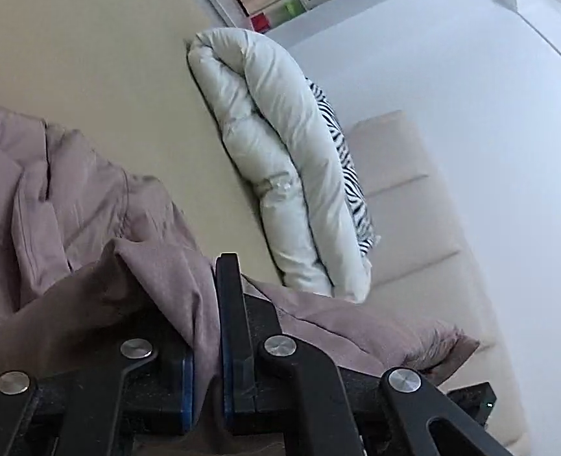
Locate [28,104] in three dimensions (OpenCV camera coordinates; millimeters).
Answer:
(-369, -176, 486)

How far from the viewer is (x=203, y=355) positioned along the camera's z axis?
8.4cm

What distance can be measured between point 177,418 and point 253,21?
126.87 inches

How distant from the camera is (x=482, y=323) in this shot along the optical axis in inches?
67.39

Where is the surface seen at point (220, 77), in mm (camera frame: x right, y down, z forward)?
(-170, -438, 1102)

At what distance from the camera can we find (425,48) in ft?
8.299

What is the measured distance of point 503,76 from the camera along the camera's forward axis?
2155 mm

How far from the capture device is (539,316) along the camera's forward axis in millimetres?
1652

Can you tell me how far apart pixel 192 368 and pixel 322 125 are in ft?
3.758

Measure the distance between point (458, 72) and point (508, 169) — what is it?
80.2cm

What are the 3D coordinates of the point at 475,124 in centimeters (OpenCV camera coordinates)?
(118.7, -56.5, 214.4)

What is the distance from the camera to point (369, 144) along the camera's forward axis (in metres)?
2.229

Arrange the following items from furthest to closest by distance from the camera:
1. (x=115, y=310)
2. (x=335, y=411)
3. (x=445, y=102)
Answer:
(x=445, y=102)
(x=115, y=310)
(x=335, y=411)

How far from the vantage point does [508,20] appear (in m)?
2.274

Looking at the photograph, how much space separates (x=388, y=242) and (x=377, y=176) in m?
0.389

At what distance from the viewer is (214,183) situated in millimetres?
1070

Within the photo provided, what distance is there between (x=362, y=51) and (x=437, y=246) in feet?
4.886

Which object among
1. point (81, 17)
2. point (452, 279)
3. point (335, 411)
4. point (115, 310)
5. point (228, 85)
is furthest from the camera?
point (452, 279)

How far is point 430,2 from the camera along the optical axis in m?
2.320

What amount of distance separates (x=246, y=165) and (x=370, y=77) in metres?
1.905

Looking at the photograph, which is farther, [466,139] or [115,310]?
[466,139]

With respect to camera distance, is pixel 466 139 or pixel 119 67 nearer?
pixel 119 67

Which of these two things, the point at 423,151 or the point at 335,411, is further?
the point at 423,151
